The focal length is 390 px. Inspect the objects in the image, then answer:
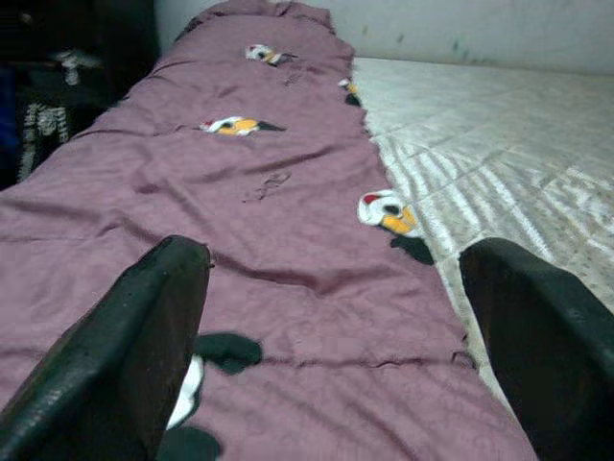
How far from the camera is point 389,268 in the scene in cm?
35.7

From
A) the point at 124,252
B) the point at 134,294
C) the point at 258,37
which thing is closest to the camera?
the point at 134,294

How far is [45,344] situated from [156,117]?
497 mm

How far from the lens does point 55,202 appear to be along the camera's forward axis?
0.428 m

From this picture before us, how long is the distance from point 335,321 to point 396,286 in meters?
0.067

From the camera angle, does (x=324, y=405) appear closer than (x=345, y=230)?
Yes

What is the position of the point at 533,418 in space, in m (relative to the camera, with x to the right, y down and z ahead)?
(0.042, 0.036, 0.074)

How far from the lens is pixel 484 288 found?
0.305 ft

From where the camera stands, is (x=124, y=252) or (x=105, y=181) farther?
(x=105, y=181)

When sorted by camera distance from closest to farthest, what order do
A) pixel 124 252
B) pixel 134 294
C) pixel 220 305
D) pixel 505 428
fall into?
pixel 134 294 < pixel 505 428 < pixel 220 305 < pixel 124 252

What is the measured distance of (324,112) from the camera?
73.6cm

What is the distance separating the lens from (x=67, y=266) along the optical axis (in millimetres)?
352

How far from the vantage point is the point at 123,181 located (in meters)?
0.491

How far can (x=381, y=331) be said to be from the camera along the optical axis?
11.81 inches

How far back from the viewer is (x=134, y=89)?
0.819 m

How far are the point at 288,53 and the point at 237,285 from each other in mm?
883

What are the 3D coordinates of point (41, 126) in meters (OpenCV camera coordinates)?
(-0.671, -0.252, 0.984)

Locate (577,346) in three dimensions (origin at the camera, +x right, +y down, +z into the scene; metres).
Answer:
(0.042, 0.019, 0.062)

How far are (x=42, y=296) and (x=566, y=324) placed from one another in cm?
36.8

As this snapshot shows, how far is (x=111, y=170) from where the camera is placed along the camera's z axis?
51.4 cm

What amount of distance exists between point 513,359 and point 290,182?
44.1 cm

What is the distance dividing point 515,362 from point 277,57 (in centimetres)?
107.6

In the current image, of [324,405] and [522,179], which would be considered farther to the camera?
[522,179]
